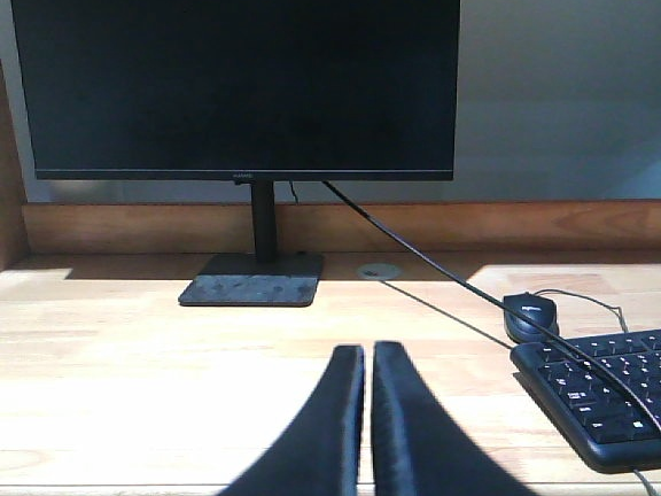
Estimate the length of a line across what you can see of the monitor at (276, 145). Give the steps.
Physical span ≈ 53.0 cm
Edges: (31, 145), (453, 145)
Span in pixels = 453 - 31 = 422 px
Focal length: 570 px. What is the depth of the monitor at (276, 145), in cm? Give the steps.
Depth = focal length * physical span / span in pixels = 570 * 53.0 / 422 = 71.6 cm
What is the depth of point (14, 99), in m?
0.866
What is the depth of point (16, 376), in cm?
57.6
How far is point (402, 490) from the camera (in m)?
0.068
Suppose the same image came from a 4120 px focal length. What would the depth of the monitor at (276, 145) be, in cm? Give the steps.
Depth = focal length * physical span / span in pixels = 4120 * 53.0 / 422 = 517.4 cm
